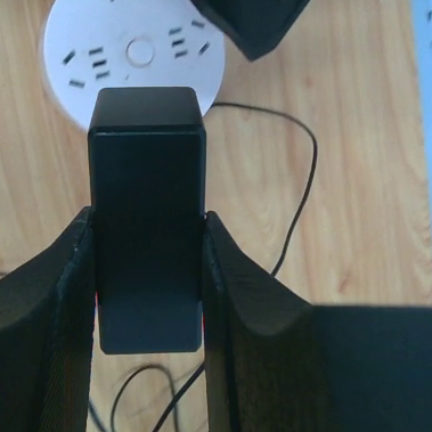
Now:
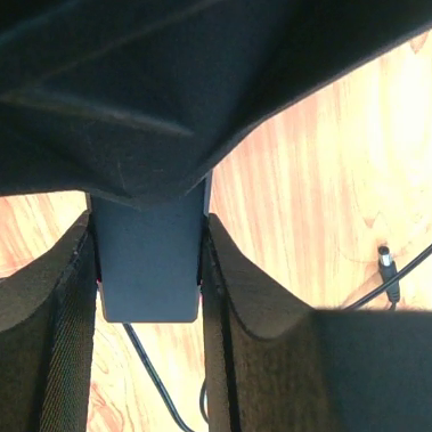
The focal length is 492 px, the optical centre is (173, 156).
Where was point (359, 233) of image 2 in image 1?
hidden
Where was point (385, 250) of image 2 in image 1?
hidden
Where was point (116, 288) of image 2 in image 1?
moved
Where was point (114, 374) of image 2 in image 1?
hidden
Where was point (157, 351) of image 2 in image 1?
hidden
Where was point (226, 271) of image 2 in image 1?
on the gripper
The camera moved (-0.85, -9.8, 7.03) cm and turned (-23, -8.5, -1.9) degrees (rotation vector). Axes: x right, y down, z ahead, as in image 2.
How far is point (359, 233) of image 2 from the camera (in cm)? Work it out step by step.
Match in image 1: hidden, so can't triangulate
Depth by eye ≈ 24.8 cm
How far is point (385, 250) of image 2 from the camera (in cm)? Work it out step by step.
Match in image 1: hidden, so can't triangulate
Depth by eye ≈ 25.5 cm
